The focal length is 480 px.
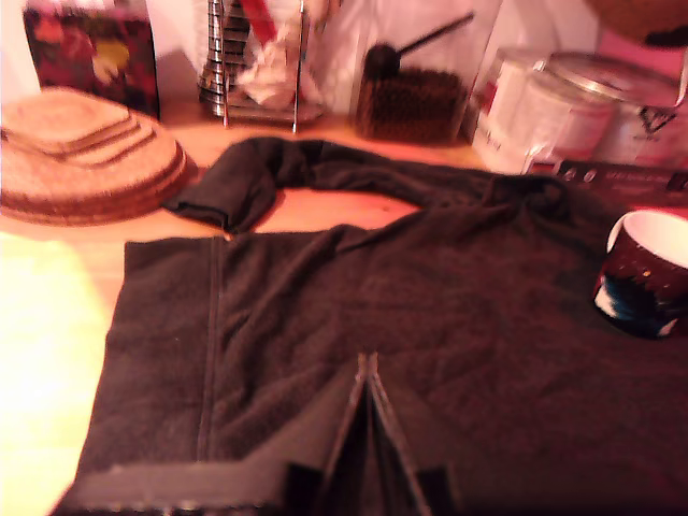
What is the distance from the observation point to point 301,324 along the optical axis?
13.57 inches

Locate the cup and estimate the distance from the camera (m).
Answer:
(646,273), 0.375 m

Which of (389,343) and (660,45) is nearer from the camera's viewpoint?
(389,343)

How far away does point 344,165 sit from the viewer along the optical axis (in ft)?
1.75

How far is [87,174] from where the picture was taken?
0.41 metres

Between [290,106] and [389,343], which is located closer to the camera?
[389,343]

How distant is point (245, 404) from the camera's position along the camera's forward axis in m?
0.29

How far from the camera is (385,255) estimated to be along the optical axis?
1.413ft

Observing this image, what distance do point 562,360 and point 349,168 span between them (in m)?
0.29

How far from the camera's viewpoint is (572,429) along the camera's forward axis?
316 mm

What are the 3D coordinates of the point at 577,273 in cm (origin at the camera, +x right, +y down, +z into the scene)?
(21.7, 1.1, 45.8)

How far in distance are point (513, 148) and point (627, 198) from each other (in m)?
0.16

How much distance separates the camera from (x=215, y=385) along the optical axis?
0.30 meters

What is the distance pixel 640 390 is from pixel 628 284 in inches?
3.36

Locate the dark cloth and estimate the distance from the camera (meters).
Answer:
(355, 312), 0.367 meters

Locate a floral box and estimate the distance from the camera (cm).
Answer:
(91, 54), 48.8 cm

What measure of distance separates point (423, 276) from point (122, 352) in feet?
0.78

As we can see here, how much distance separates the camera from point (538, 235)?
49.8 cm

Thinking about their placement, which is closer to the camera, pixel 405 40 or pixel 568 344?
pixel 568 344

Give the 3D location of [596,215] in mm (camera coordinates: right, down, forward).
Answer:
(258, -49, 506)
